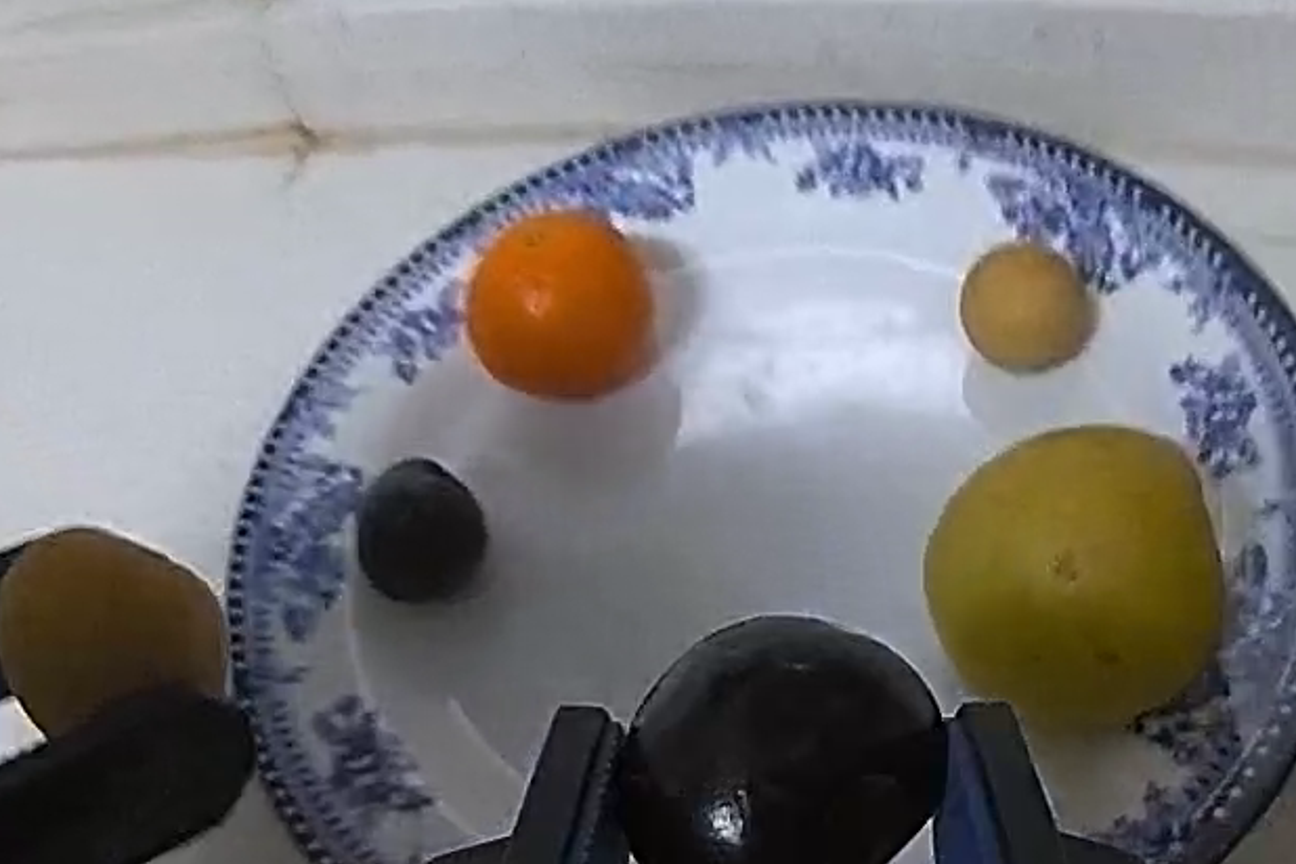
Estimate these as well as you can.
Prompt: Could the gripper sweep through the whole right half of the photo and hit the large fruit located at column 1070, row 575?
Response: yes

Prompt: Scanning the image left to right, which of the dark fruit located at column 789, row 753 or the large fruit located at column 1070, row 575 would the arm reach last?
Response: the large fruit

